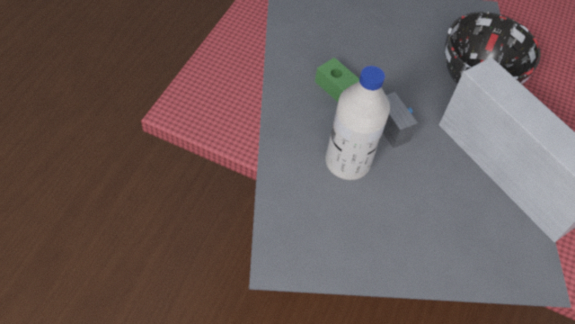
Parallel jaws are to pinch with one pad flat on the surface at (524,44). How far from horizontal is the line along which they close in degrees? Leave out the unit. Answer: 9
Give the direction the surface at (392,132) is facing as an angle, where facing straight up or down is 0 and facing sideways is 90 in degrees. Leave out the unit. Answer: 90
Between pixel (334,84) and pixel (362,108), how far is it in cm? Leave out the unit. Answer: 18.9
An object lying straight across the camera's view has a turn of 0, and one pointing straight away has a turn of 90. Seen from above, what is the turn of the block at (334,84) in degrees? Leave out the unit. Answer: 49
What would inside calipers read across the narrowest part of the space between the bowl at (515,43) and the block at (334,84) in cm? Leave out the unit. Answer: 14.1
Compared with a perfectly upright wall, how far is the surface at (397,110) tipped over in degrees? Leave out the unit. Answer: 90
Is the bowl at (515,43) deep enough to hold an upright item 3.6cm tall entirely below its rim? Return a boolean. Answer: true
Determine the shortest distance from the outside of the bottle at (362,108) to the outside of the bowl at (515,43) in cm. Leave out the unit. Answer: 18.7
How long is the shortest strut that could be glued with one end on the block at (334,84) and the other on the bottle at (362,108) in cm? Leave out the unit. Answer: 6.8
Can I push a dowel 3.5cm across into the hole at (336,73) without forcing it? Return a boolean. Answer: false
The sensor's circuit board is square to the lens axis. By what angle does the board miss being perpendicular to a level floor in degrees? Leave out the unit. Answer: 56
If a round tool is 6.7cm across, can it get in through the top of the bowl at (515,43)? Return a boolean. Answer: true
